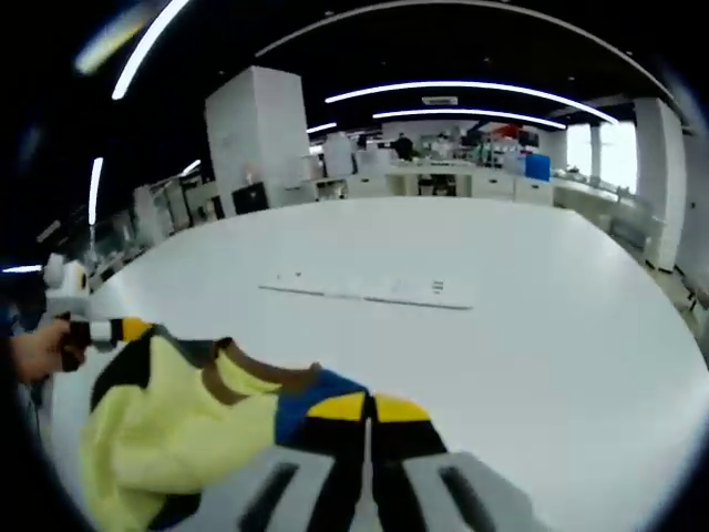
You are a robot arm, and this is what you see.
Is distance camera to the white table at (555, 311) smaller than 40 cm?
Yep.
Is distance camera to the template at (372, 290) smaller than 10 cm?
Nope.
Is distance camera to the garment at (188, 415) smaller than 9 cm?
Nope.
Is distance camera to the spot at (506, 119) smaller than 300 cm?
Nope.
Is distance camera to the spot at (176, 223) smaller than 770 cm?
Yep.
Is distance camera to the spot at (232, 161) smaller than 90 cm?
Nope.
